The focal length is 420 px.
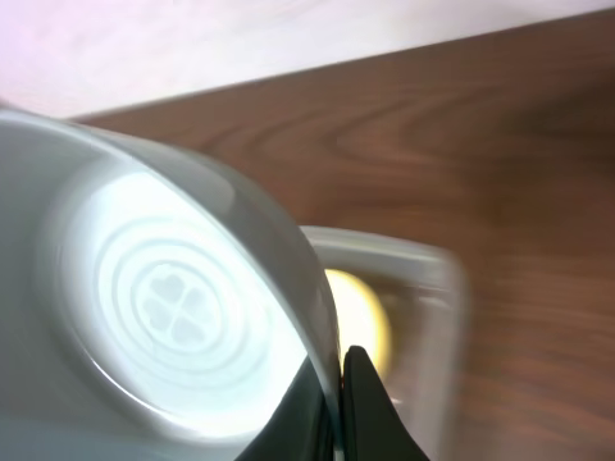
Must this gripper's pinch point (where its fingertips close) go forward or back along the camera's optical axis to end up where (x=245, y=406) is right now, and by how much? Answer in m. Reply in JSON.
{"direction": "forward", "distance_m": 0.035}

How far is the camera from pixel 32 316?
13.5 centimetres

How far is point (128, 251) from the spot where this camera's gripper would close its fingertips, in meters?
0.07

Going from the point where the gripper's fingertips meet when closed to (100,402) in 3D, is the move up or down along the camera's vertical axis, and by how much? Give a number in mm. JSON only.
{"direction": "down", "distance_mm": 21}

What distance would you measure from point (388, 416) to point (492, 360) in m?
0.28

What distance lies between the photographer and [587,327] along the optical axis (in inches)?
10.93

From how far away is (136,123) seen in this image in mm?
695

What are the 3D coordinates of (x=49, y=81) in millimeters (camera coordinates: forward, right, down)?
(696, -418, -243)

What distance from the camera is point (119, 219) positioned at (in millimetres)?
121

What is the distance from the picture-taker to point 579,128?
0.32 meters

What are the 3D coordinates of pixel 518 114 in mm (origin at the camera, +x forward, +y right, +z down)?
(351, 185, -102)

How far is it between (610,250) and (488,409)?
5.71 inches

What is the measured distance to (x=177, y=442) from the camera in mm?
134

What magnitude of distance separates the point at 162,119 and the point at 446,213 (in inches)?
19.01

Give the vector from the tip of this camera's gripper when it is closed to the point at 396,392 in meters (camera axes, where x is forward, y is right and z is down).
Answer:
(0.241, 0.067, 0.098)

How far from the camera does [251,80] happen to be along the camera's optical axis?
0.54 m

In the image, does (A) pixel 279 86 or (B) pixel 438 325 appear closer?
(B) pixel 438 325

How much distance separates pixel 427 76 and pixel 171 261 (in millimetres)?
372

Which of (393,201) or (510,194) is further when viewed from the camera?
(393,201)

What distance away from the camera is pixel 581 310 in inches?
11.14

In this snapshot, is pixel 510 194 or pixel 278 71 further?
pixel 278 71

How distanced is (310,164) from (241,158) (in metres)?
0.11

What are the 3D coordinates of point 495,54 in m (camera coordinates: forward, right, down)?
(0.380, 0.178, -0.167)

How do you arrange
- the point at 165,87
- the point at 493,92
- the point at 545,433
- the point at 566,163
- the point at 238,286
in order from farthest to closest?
the point at 165,87, the point at 493,92, the point at 566,163, the point at 545,433, the point at 238,286

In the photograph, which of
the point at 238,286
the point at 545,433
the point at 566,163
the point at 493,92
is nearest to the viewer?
the point at 238,286

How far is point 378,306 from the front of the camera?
1.072 feet

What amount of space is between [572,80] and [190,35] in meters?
0.39
